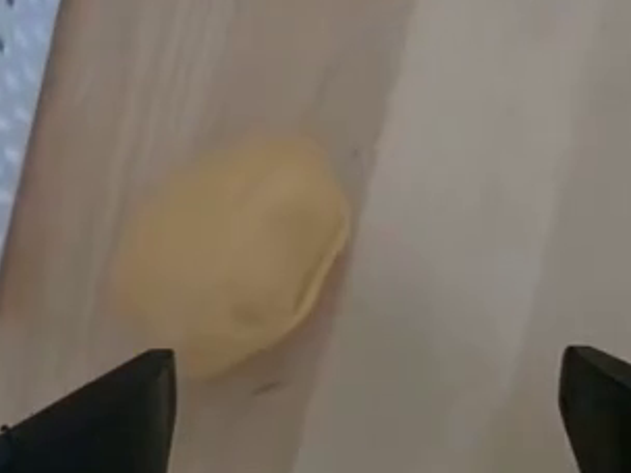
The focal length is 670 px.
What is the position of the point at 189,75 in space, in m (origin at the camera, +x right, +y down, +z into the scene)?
(-0.034, -0.044, 0.185)

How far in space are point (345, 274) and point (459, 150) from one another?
0.043m

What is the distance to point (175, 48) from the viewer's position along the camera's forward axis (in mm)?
187

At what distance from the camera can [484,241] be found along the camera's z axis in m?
0.170

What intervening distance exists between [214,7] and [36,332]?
0.331ft

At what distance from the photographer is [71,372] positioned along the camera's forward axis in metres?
0.175

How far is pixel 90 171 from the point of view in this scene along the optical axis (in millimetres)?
183

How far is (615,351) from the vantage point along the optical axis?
0.163 m

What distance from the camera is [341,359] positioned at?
168 mm

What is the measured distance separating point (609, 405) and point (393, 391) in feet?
0.262

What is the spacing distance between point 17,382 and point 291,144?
0.316ft

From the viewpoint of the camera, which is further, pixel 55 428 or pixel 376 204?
pixel 376 204

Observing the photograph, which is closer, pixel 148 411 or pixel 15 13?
pixel 148 411

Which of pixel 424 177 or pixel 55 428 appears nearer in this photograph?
pixel 55 428

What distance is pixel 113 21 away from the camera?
0.623 ft

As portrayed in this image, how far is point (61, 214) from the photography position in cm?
18.2

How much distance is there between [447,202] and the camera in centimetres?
17.3

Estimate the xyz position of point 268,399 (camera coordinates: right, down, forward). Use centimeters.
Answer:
(-1.2, 4.1, 16.9)

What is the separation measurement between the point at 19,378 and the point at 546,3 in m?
0.170

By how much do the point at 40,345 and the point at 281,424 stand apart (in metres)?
0.068

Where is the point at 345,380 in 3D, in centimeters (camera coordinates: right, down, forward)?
(0.7, 3.6, 16.8)
